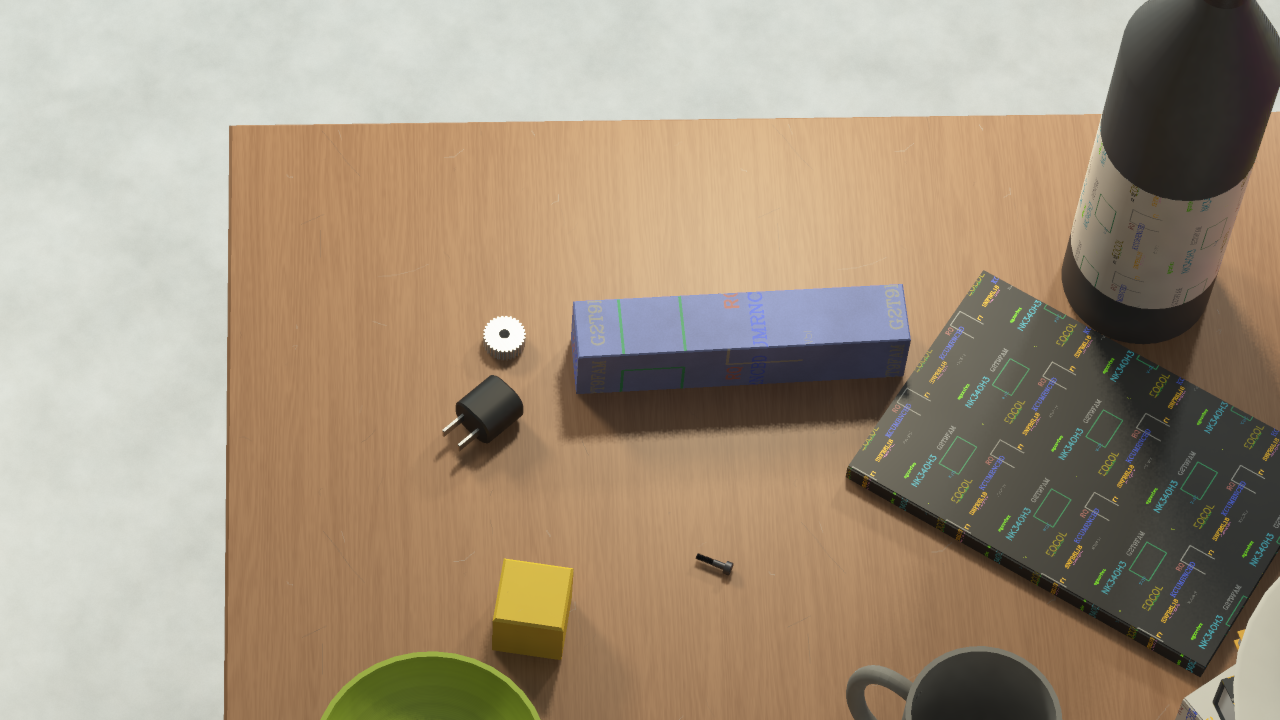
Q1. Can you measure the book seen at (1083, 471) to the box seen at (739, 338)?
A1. 0.21 metres

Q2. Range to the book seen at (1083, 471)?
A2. 2.20 metres

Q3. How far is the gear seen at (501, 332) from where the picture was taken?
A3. 2.23 metres

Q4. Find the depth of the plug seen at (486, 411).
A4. 2.19 metres

